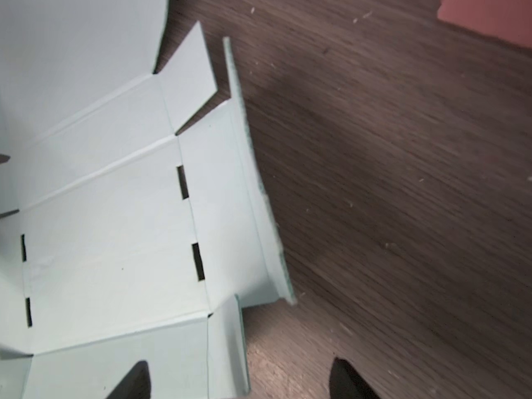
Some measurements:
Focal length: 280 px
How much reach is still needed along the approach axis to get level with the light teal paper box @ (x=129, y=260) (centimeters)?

8.4 centimeters.

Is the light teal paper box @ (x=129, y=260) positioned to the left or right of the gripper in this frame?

Left.

